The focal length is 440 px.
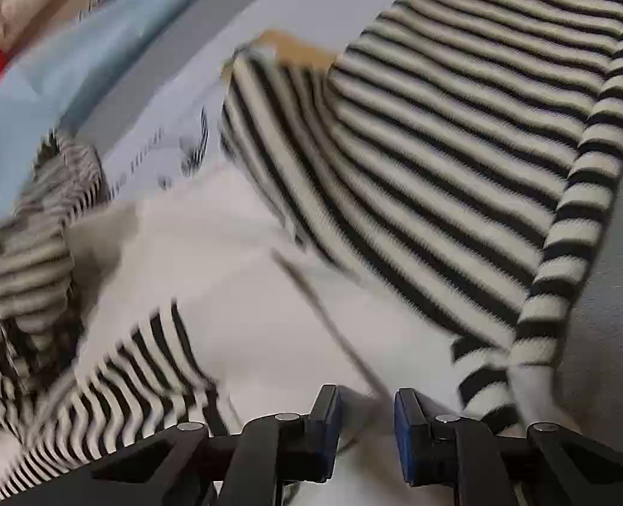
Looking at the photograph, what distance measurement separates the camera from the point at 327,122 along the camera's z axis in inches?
9.01

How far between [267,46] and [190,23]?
0.636ft

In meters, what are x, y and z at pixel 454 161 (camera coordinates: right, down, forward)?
(0.062, -0.042, 0.189)

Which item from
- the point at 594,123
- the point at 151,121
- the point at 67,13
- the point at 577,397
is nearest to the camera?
the point at 577,397

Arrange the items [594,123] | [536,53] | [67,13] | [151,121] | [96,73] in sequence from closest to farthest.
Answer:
1. [594,123]
2. [536,53]
3. [151,121]
4. [96,73]
5. [67,13]

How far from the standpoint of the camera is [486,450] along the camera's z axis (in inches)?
2.97

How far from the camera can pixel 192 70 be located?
15.57 inches

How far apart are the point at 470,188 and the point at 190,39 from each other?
1.279 ft

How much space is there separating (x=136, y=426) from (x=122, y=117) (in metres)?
0.341

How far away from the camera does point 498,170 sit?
0.576ft

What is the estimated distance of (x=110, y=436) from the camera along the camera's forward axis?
23.0 cm

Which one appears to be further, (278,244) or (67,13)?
(67,13)

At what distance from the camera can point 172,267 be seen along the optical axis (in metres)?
0.263

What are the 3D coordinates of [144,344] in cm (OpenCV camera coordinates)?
(-9.3, 4.8, 23.0)

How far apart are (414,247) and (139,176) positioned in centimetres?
26.7

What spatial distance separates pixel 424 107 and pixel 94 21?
0.553m

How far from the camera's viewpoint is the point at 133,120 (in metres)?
0.418

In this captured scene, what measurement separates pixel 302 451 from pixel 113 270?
0.836 feet

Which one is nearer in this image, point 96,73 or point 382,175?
point 382,175

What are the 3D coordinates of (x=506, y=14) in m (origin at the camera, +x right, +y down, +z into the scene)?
(0.105, -0.140, 0.212)

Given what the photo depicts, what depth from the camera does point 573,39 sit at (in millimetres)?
183

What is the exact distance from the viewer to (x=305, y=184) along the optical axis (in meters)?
0.203

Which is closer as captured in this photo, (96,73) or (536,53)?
(536,53)
